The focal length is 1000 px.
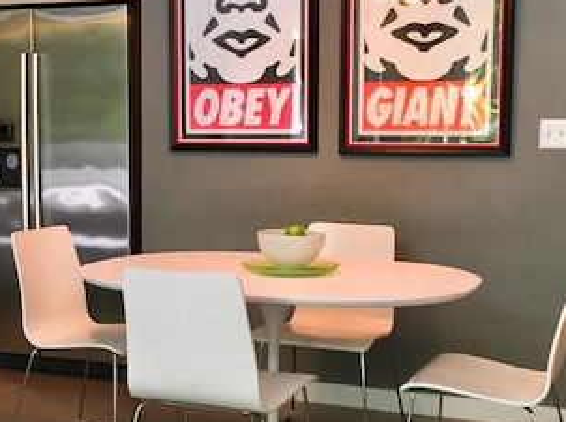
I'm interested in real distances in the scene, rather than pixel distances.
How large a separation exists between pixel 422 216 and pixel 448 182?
178mm

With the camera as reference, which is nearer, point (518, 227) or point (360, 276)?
point (360, 276)

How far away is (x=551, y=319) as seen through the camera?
4.09 metres

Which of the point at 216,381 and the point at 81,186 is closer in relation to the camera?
the point at 216,381

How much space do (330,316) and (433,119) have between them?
0.95 meters

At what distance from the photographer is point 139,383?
9.21 feet

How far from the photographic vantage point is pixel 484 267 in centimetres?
417

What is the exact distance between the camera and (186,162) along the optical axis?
457cm

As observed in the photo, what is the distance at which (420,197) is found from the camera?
13.9ft

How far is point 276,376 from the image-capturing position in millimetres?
3035

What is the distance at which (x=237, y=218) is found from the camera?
14.8ft

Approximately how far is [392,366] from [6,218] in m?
2.02

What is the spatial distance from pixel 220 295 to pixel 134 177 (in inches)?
84.0

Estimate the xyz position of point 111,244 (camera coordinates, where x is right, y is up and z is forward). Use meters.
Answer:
(-0.82, -0.16, 4.70)

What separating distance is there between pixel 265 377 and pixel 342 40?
1.80 metres

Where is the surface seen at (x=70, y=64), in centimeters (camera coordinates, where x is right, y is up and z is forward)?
(-101, 69, 468)

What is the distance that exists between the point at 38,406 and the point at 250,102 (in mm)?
1640

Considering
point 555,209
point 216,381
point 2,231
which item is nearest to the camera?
point 216,381

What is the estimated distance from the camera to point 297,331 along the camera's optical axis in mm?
3657

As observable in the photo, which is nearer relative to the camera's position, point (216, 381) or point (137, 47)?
point (216, 381)

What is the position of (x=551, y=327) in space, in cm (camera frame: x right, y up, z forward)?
(109, -47, 409)

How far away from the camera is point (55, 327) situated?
11.8 ft

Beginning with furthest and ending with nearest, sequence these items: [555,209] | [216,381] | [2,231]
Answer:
[2,231] → [555,209] → [216,381]
